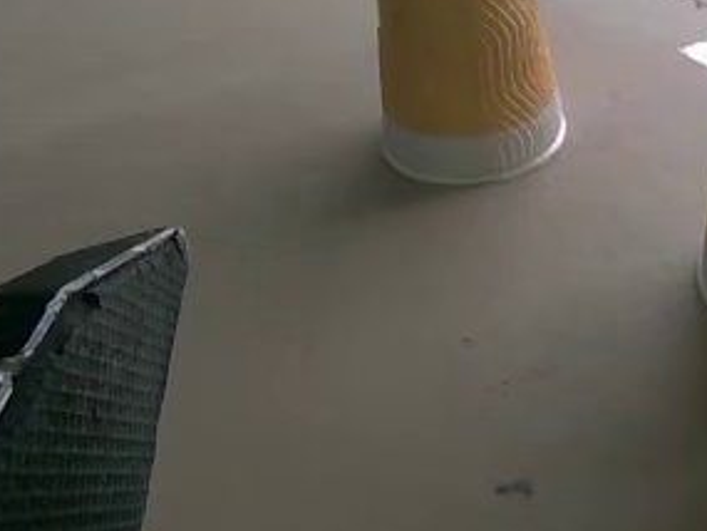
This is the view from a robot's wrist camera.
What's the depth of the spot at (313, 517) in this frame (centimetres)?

24.1 cm from the camera.

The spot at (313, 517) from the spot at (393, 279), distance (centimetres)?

Looks like 8.9 cm.

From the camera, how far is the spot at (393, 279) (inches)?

That's 12.1 in.

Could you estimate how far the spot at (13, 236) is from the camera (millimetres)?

I'd say 361 mm.

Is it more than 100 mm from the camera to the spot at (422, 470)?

Yes

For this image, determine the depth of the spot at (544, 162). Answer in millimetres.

347 mm.

